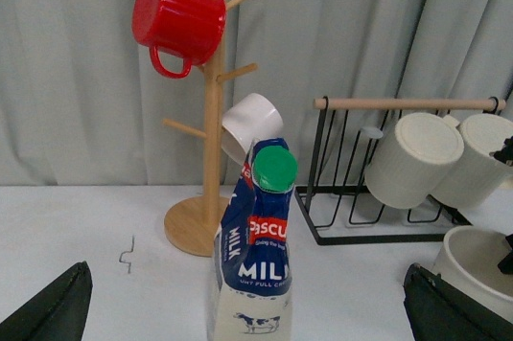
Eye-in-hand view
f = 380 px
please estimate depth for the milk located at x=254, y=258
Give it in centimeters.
Approximately 27cm

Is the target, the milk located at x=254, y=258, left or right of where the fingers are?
Right

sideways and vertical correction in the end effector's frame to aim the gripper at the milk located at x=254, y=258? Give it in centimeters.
Right by 3cm, then down by 11cm

